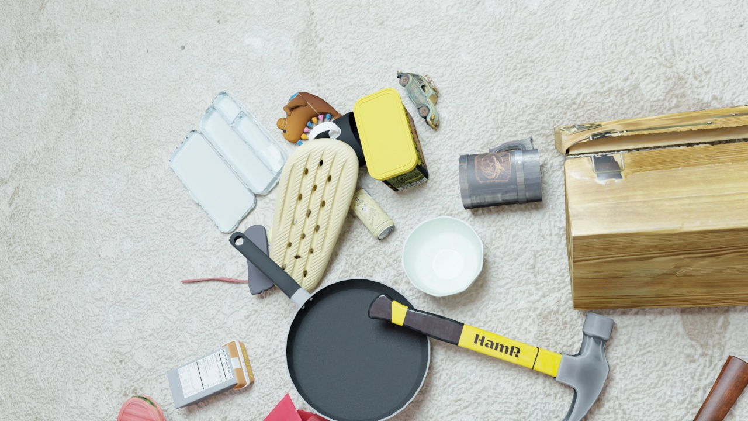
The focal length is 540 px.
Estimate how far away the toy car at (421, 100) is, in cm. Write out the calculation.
Edge pixels: (399, 71), (436, 129)
Physical span ~ 10.9 cm
Span in pixels = sqrt((436 - 399)**2 + (129 - 71)**2) = 69 px
Depth = focal length * physical span / span in pixels = 540 * 10.9 / 69 = 85.3 cm
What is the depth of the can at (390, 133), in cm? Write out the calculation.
Edge pixels: (373, 92), (403, 190)
Physical span ~ 15.5 cm
Span in pixels = sqrt((403 - 373)**2 + (190 - 92)**2) = 102 px
Depth = focal length * physical span / span in pixels = 540 * 15.5 / 102 = 82.1 cm
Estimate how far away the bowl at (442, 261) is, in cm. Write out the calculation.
Edge pixels: (401, 256), (483, 256)
Physical span ~ 11.8 cm
Span in pixels = 483 - 401 = 82 px
Depth = focal length * physical span / span in pixels = 540 * 11.8 / 82 = 77.7 cm
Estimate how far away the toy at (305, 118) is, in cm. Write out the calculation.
Edge pixels: (284, 138), (332, 106)
Physical span ~ 9.8 cm
Span in pixels = sqrt((332 - 284)**2 + (138 - 106)**2) = 58 px
Depth = focal length * physical span / span in pixels = 540 * 9.8 / 58 = 91.2 cm
